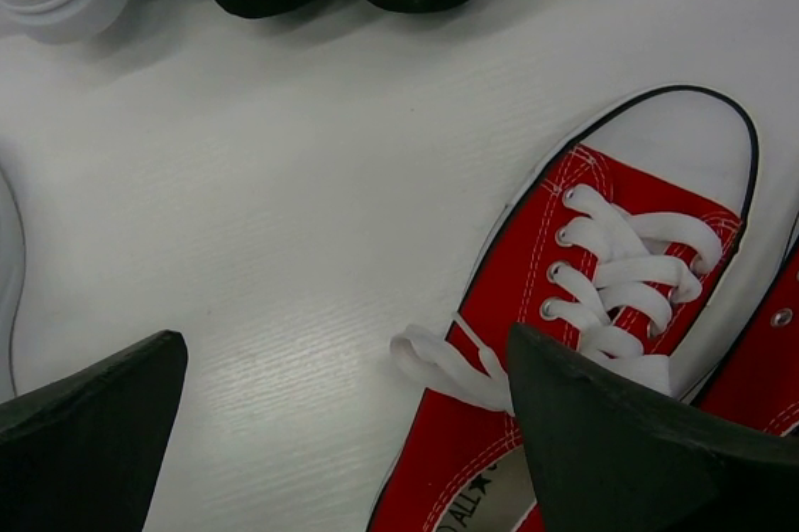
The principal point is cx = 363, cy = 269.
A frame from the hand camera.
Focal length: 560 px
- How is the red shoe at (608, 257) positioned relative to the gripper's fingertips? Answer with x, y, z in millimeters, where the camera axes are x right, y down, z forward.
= (95, -24, 55)
